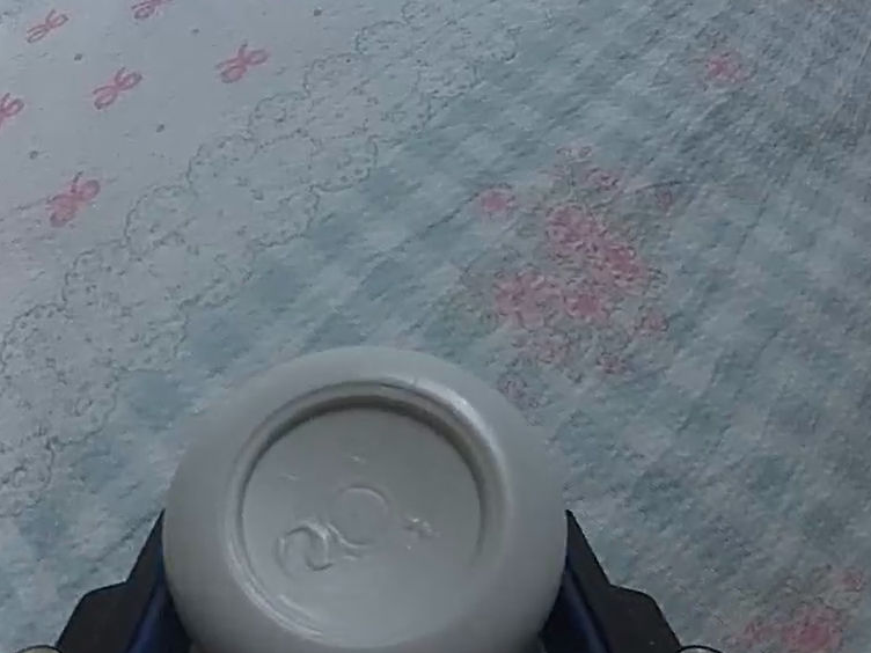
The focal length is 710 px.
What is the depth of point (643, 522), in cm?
12.7
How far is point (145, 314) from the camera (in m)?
0.152
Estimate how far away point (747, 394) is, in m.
0.139
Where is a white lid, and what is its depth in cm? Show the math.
Location: (363, 529)
Edge pixels: (163, 539), (564, 539)
Apparent span = 564 - 163 = 401 px
Actual span ≈ 5.4 cm
Distance from the camera = focal length · actual span / apparent span = 710 · 5.4 / 401 = 9.6 cm
